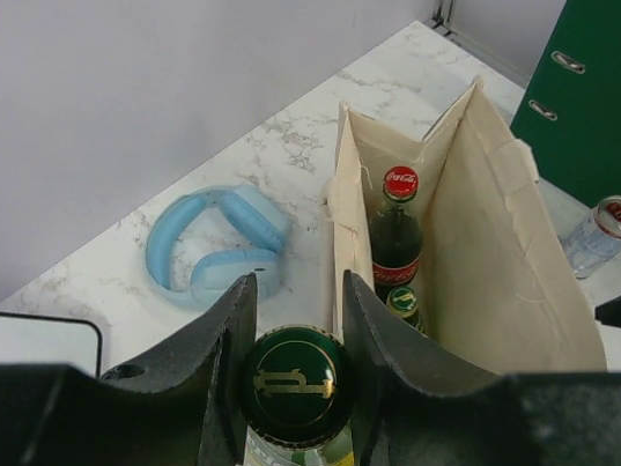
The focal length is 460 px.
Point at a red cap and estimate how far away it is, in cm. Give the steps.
Location: (399, 180)
Endpoints: (401, 165), (401, 201)
Size in the image = 201 − 165 = 36 px
Actual size ≈ 2.9 cm
Distance = focal length × actual size ÷ size in the image = 460 × 2.9 ÷ 36 = 37.1 cm
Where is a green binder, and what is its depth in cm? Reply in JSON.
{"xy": [592, 115], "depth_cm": 53.5}
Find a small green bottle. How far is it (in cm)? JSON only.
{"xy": [296, 378], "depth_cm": 10.1}
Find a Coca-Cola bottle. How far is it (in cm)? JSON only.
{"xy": [394, 228], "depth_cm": 41.2}
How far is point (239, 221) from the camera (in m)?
0.596
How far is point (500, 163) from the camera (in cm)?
36.5
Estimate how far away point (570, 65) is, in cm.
51.4
